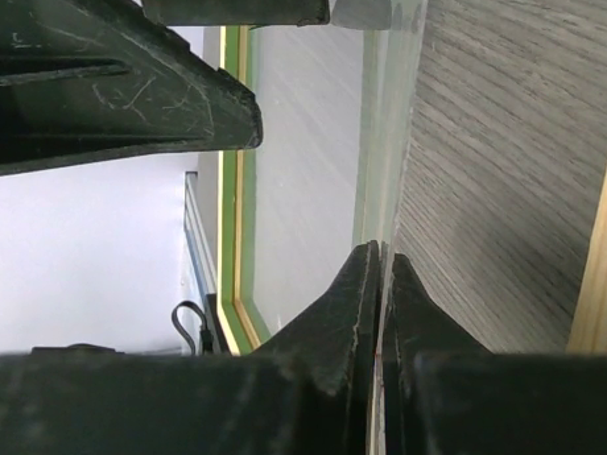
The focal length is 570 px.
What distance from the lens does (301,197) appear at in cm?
28.6

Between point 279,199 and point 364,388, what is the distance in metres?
0.247

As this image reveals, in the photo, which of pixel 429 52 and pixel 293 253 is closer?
pixel 429 52

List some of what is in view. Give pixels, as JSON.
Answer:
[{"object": "clear sheet", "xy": [388, 144]}]

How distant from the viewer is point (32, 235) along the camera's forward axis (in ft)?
2.326

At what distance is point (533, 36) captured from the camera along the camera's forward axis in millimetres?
118

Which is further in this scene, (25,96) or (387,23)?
(387,23)

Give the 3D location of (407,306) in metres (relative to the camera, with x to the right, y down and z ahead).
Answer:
(0.019, 0.014, 0.101)

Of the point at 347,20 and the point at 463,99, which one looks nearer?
the point at 463,99

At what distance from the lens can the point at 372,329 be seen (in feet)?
0.319

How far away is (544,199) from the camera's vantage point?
4.66 inches

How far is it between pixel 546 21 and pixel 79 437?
116 millimetres

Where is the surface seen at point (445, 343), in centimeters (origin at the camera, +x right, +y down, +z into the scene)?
(2.2, 1.8, 8.5)

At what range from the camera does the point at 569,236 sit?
4.41 inches

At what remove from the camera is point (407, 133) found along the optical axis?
177 millimetres

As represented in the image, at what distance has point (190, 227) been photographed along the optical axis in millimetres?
707

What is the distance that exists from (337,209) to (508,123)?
11.6 cm

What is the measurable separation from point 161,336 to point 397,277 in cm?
76.9
